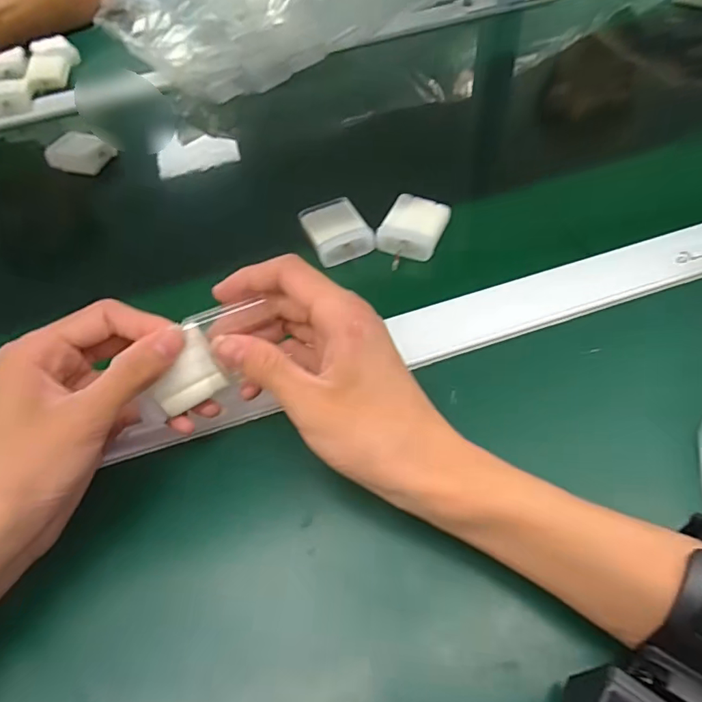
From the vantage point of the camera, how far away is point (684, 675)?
17.8 centimetres

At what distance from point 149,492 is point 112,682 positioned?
0.300ft

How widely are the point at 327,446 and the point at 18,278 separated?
3.188 ft

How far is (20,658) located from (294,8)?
0.58 metres

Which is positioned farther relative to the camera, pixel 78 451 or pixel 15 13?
pixel 15 13

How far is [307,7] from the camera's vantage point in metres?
0.52

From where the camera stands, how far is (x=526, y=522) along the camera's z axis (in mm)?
202

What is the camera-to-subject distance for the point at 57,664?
240mm

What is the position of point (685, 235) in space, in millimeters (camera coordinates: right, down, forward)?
(236, -81, 349)

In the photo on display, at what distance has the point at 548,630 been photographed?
0.22 meters

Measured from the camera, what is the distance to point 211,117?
1.785ft

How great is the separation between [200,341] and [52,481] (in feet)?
0.29

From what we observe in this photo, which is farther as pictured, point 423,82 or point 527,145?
point 527,145

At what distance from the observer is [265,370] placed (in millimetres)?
240

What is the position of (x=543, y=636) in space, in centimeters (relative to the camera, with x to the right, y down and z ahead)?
(8.5, 12.7, 22.1)

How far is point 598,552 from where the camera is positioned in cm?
19.0

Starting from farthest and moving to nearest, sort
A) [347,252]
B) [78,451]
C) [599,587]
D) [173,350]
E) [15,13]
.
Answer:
[15,13], [347,252], [173,350], [78,451], [599,587]

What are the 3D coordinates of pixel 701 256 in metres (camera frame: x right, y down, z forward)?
(0.232, -0.063, 0.329)

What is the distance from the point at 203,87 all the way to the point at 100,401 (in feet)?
1.35

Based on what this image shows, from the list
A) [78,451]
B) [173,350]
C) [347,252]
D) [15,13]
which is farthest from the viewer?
[15,13]

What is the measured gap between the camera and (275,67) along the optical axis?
1.732 feet

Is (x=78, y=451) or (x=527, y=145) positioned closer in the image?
(x=78, y=451)
